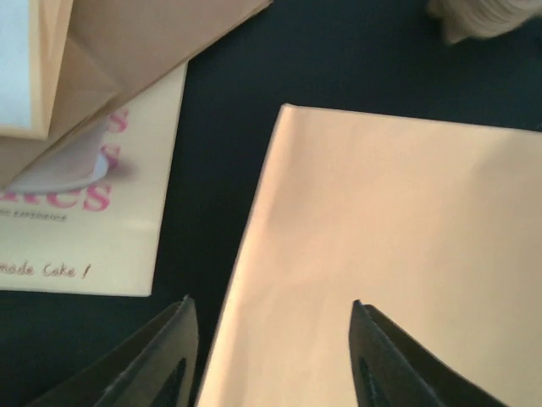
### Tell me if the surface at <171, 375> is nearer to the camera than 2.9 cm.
No

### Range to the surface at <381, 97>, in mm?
It's roughly 369 mm from the lens.

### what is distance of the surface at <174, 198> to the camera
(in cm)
Approximately 28.8 cm.

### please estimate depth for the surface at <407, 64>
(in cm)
It's roughly 38.9 cm from the lens.

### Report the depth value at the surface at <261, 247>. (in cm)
It's roughly 20.7 cm from the lens.

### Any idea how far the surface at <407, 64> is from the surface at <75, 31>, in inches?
13.5 in

